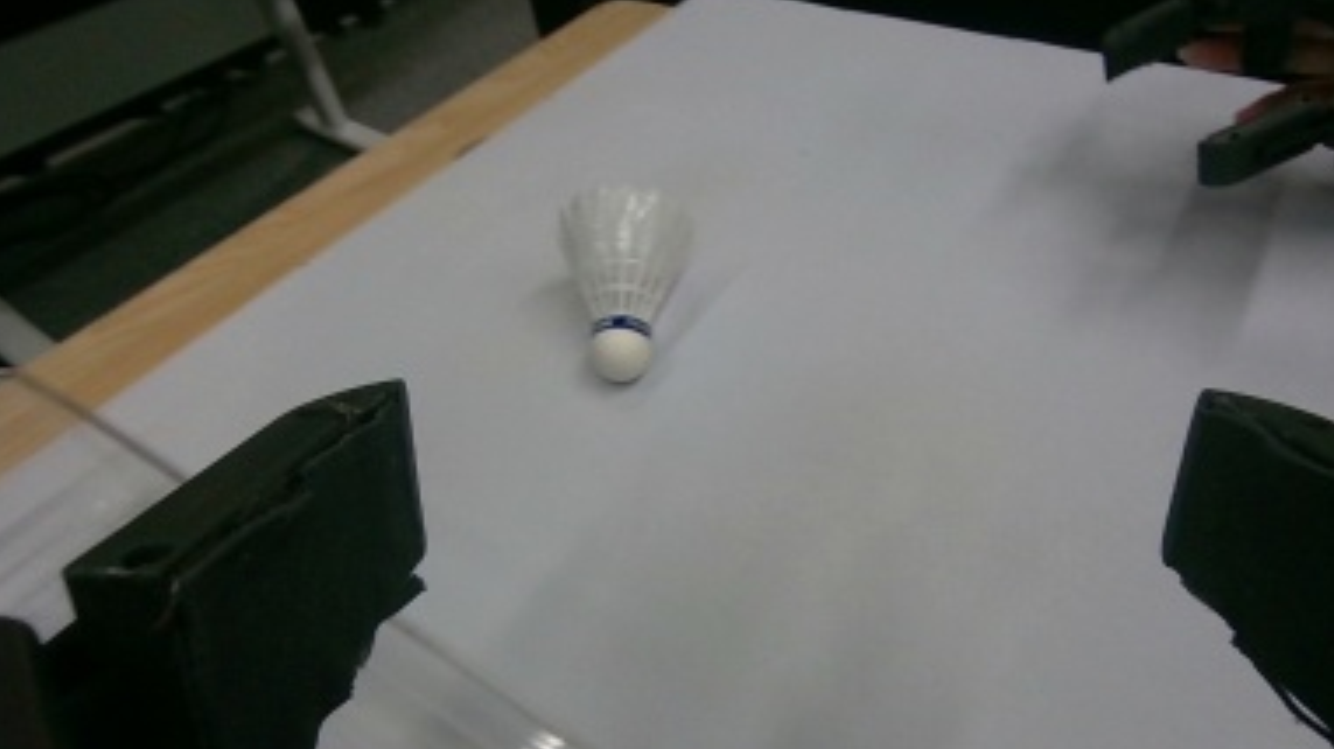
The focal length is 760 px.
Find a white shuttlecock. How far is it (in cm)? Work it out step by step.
Location: (624, 229)
Endpoints: (626, 187), (626, 379)
Size in the image = 379 - 187 = 192 px
Actual size ≈ 8.5 cm
Depth = focal length * actual size / size in the image = 760 * 8.5 / 192 = 33.6 cm
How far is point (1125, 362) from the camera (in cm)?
32.4
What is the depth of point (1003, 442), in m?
0.300
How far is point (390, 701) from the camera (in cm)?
24.3
